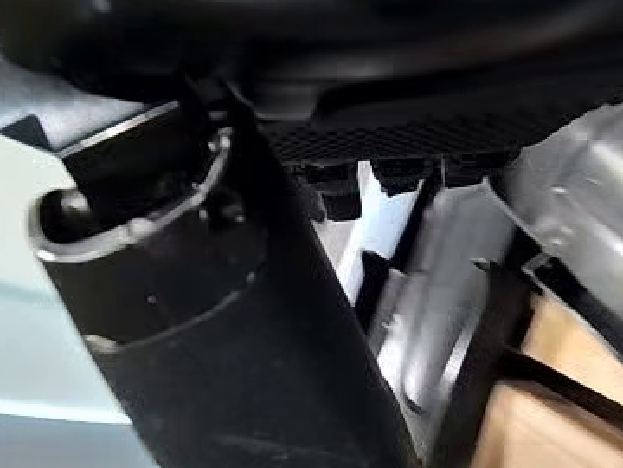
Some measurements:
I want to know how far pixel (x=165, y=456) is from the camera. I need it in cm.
Pixel (x=165, y=456) sits about 6.3 cm away.
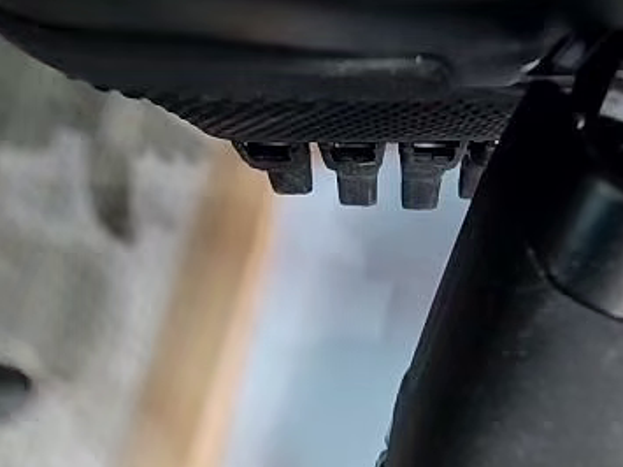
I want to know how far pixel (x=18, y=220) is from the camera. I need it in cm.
Pixel (x=18, y=220) sits about 56.0 cm away.
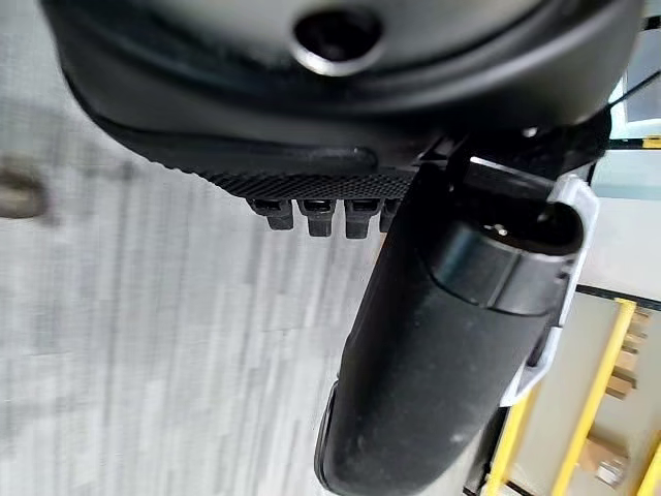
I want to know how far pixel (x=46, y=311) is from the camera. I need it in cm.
Pixel (x=46, y=311) sits about 49.4 cm away.
